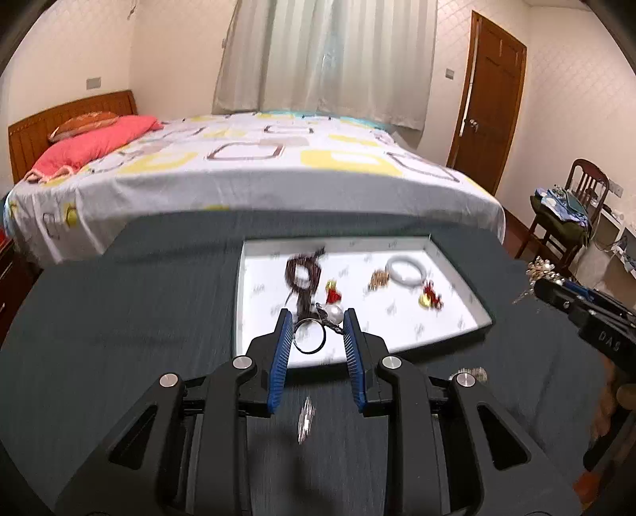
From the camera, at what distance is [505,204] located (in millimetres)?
2094

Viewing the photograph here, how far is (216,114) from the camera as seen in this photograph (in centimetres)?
154.7

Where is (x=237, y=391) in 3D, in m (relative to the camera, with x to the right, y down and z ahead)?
(-0.024, 0.040, 0.062)

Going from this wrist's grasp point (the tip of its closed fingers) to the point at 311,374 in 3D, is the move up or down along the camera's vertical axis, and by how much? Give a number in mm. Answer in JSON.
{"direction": "down", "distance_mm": 80}

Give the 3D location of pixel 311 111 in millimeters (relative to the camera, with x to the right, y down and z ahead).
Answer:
(-49, -1066, 1585)

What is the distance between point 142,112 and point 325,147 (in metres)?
1.866

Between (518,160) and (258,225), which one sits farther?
(518,160)

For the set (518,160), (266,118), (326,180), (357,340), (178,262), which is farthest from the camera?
(518,160)

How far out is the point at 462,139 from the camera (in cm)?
178.0

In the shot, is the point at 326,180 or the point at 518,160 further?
the point at 518,160

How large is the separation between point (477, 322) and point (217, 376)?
1.159ft

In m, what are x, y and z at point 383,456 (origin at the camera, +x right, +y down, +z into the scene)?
(0.059, 0.183, 0.162)

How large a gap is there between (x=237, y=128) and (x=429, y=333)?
1.160 m

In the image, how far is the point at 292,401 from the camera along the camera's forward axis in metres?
0.205

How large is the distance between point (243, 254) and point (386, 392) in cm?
31.9

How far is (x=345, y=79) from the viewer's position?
56.41 inches

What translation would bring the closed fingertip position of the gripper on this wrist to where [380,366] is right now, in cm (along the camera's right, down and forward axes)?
(2.0, 0.1, -5.8)

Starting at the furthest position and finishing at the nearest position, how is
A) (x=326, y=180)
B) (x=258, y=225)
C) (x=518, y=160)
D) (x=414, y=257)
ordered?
(x=518, y=160) → (x=326, y=180) → (x=258, y=225) → (x=414, y=257)

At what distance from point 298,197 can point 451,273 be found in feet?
1.172

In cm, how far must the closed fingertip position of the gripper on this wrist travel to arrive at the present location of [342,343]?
14.9

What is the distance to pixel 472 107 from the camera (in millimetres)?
1574

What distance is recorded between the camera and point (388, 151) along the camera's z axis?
838 mm

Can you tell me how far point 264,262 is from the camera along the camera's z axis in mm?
361

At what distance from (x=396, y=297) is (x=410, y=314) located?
3.3 cm

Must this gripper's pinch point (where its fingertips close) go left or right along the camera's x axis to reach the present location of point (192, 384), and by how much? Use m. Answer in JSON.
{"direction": "left", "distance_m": 0.041}

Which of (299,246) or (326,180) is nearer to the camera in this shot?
(299,246)

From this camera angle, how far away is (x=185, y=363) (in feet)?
0.712
